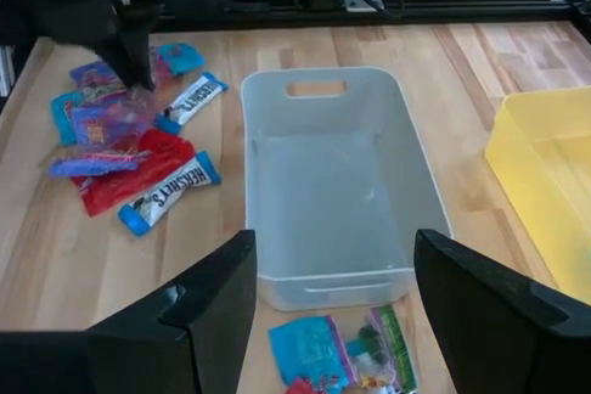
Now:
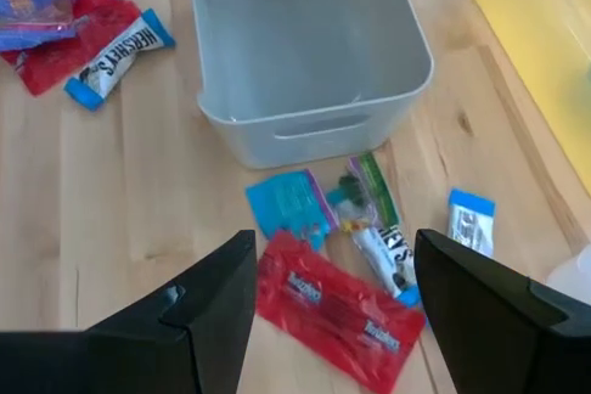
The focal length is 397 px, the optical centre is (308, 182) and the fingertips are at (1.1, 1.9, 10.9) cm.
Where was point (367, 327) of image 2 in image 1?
out of view
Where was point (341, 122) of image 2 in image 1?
[365, 282]
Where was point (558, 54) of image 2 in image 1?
[566, 229]
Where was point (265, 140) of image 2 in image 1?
[295, 291]
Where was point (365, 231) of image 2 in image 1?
[382, 390]
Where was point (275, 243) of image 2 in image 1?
[292, 391]
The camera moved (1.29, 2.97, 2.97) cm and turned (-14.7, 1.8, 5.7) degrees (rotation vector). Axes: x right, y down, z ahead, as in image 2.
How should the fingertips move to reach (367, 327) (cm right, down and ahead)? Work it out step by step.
Same point in image 1: out of view, so can't triangulate
Estimated depth ≈ 24.6 cm
Right of the camera = (x − centre x) × depth ÷ focal length = (367 − 308) × 24.6 ÷ 397 = 3.7 cm
Down from the camera = (y − centre y) × depth ÷ focal length = (327 − 182) × 24.6 ÷ 397 = 9.0 cm
From the fingertips = (right, down, depth) − fingertips = (3.7, 9.0, 24.6) − (1.1, 1.9, 10.9) = (2.6, 7.1, 13.7) cm
Would closing now pinch that exact spot? no
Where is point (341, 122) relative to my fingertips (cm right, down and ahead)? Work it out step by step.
Same point in image 1: (365, 282)
Lens distortion: small
With the camera's turn undone = (365, 282) rotated by (14.7, -1.8, -5.7) degrees = (355, 173)
Parallax in y = 173 − 122 = 51 px
Pixels from centre = 173 − 182 = -9 px
Depth = (focal length × move down − pixels from centre × move ahead) ÷ parallax = (397 × 2.97 − (-9) × 2.97) ÷ 51 = (1179.09 − (-26.73)) ÷ 51 = 1205.82 ÷ 51 = 23.6 cm
Right of the camera = (x − centre x) × depth ÷ focal length = (341 − 308) × 23.6 ÷ 397 = 2.0 cm
Down from the camera = (y − centre y) × depth ÷ focal length = (122 − 182) × 23.6 ÷ 397 = -3.6 cm
From the fingertips = (right, down, depth) − fingertips = (2.0, -3.6, 23.6) − (1.1, 1.9, 10.9) = (0.9, -5.5, 12.7) cm
Would closing now pinch that exact spot? no
